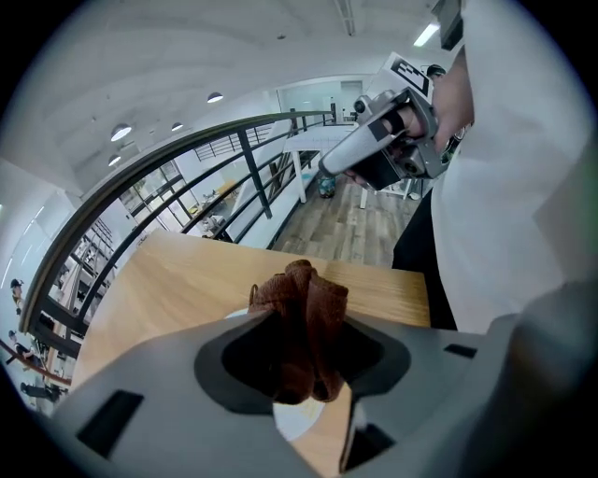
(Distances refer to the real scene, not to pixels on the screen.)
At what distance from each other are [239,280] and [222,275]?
0.128 ft

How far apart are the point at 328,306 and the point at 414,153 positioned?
0.180 metres

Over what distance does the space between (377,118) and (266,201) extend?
123.2 centimetres

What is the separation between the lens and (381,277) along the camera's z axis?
0.183 m

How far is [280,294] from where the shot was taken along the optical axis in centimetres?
9.3

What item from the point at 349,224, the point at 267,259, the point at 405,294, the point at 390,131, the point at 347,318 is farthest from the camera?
the point at 349,224

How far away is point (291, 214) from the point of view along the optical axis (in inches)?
59.01

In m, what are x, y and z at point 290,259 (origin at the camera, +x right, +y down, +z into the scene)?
(-0.016, 0.033, 0.232)

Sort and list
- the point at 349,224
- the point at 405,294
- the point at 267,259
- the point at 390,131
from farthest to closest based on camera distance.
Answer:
the point at 349,224
the point at 267,259
the point at 405,294
the point at 390,131

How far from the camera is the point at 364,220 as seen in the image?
53.74 inches

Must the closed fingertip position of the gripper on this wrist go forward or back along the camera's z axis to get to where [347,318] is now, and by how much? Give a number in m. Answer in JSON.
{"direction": "back", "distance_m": 0.037}

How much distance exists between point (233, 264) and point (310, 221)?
125.7 cm

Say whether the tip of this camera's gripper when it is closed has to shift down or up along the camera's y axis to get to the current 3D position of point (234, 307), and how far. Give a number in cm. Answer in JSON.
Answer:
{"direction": "down", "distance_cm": 4.8}

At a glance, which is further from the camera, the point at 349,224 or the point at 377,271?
the point at 349,224

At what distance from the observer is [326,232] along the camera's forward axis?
1.317m

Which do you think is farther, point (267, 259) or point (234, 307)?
point (267, 259)

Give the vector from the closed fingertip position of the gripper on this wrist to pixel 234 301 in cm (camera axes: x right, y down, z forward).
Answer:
(-10.6, 4.1, 8.3)

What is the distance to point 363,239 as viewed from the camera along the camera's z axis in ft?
3.956

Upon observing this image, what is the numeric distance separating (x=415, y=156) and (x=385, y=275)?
0.161m

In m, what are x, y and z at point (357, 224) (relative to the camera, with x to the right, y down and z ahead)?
(0.575, -0.146, 1.342)

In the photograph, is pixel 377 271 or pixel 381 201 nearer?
pixel 377 271

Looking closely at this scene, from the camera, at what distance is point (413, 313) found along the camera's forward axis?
141 millimetres

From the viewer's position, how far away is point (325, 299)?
0.078 metres

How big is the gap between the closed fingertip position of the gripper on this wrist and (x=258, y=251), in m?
0.169

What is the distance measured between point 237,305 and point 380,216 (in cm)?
157.9

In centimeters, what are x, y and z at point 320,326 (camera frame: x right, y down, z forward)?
(1.2, 5.2, 7.6)

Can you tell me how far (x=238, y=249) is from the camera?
0.265 meters
